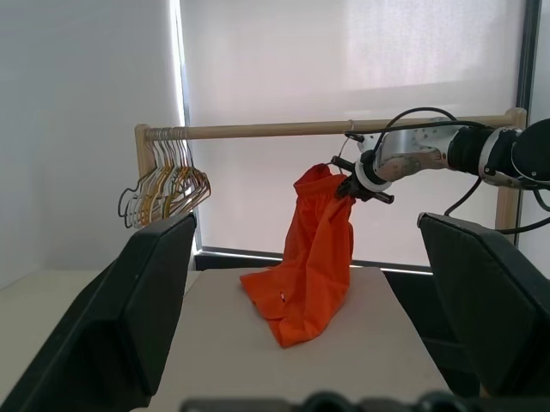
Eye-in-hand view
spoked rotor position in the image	no spoked rotor in view
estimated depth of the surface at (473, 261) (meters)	0.077
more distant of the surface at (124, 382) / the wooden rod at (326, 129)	wooden rod at (326, 129)
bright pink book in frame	no
